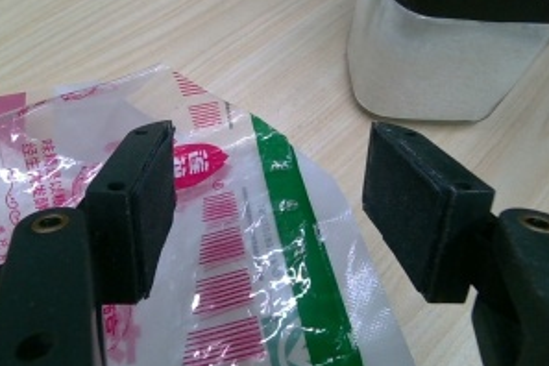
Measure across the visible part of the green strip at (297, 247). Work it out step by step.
Real size ≈ 1.0 cm
Opposite edges: (285, 251), (321, 240)
Size in pixels = √((321 - 285)² + (251 - 240)²) = 38 px
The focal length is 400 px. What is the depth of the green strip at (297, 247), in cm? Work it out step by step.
Distance from the camera = focal length · real size / size in pixels = 400 · 1.0 / 38 = 10.5 cm
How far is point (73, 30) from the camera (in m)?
0.245
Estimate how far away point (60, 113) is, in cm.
14.3
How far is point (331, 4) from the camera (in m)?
0.261
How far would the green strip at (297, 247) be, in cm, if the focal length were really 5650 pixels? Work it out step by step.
Distance from the camera = focal length · real size / size in pixels = 5650 · 1.0 / 38 = 148.7 cm
